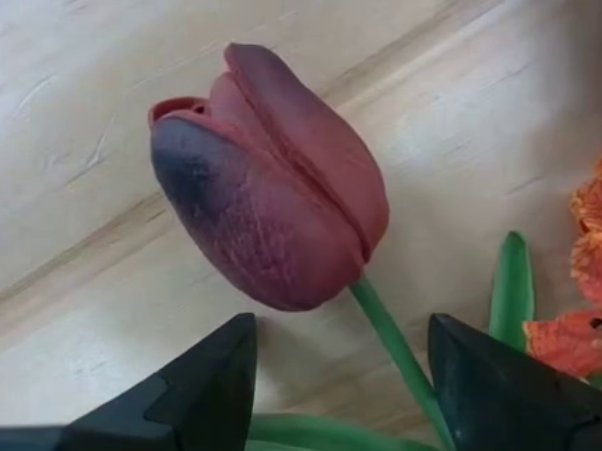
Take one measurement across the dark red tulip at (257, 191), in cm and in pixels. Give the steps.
Physical span ≈ 3.4 cm
Endpoints: (195, 242), (344, 121)
Span in pixels = √((344 − 195)² + (242 − 121)²) = 192 px
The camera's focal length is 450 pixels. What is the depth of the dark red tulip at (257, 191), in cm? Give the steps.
Distance from the camera = focal length × physical span / span in pixels = 450 × 3.4 / 192 = 8.0 cm
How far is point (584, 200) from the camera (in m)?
0.09
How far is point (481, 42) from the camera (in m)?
0.09
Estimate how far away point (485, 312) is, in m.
0.10
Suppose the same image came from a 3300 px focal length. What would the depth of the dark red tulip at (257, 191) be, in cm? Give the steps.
Distance from the camera = focal length × physical span / span in pixels = 3300 × 3.4 / 192 = 58.4 cm
